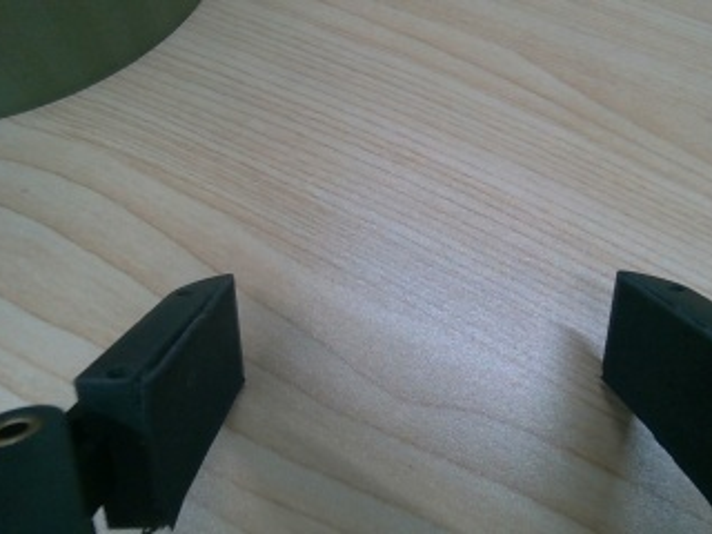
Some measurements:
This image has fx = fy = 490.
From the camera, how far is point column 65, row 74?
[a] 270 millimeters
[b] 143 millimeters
b
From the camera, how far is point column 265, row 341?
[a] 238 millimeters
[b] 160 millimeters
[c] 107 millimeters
c
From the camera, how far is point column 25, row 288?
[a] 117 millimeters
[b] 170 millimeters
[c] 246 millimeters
a
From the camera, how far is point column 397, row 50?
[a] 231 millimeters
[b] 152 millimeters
b
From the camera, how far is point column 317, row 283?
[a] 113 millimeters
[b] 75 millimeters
a
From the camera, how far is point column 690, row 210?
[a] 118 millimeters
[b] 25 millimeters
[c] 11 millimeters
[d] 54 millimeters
a
